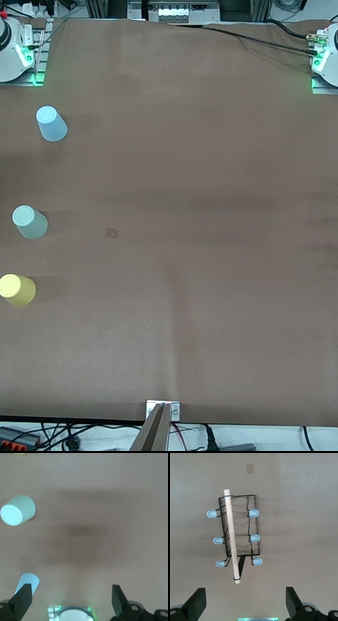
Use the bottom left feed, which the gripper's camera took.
The real-world length of the grey-green cup @ <17, 510> comes to approximately 0.103 m.
The distance from the camera to the grey-green cup @ <17, 510> is 0.334 m.
In reality, the grey-green cup @ <17, 510> is 0.067 m wide.
